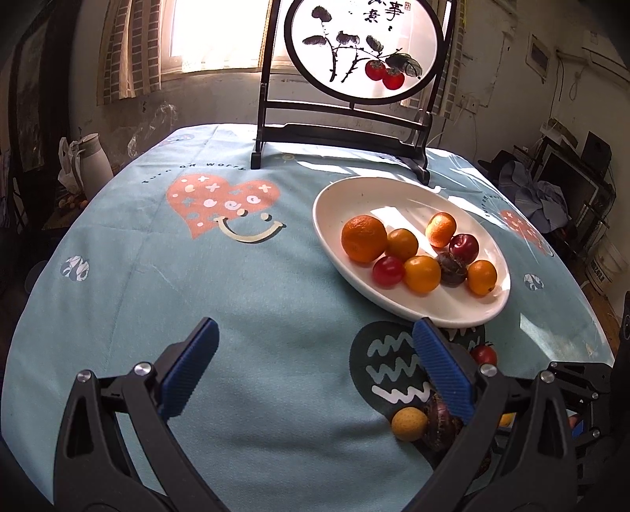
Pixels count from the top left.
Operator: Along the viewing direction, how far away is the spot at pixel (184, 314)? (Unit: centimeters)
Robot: 17.1 cm.
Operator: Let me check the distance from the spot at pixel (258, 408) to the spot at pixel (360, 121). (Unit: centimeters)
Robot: 113.4 cm.
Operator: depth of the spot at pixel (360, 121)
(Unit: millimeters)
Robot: 991 mm.
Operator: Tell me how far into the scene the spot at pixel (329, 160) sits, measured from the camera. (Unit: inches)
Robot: 17.4 in.
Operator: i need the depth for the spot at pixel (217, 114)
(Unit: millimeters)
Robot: 876 mm.
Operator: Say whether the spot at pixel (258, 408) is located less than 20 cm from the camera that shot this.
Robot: Yes.
